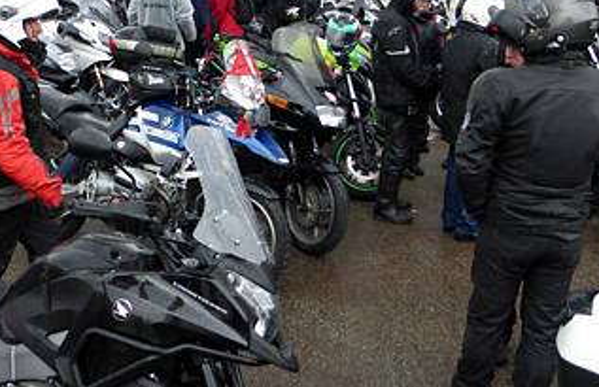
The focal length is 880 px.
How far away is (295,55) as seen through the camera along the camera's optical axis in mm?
6402

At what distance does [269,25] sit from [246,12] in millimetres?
1116

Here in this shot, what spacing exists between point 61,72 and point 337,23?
8.08 feet

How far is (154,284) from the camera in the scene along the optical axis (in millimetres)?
2496

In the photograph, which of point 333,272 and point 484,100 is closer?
point 484,100

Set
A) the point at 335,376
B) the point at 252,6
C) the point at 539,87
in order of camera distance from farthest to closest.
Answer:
the point at 252,6 → the point at 335,376 → the point at 539,87

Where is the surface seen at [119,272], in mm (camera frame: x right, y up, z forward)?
(-530, -235, 2548)

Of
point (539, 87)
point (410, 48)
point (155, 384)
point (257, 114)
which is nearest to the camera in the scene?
point (155, 384)

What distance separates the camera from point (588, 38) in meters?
3.59

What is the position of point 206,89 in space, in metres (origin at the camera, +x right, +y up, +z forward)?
(-0.62, 0.69, 5.82)

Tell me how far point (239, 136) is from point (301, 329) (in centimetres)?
125

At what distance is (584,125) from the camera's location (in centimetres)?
358

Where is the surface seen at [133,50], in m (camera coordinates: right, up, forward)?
(-1.13, 0.97, 5.85)

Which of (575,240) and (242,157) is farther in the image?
(242,157)

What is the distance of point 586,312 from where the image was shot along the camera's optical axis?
2.28 meters

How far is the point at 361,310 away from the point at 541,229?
1751 millimetres

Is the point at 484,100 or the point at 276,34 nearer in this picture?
the point at 484,100

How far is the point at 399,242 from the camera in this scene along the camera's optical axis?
6374 mm

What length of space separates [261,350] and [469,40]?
13.2 ft

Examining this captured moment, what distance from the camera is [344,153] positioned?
24.0ft

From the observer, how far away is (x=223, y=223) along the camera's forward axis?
2.61 meters

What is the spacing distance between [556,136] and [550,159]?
0.09m

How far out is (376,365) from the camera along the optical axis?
15.0 feet
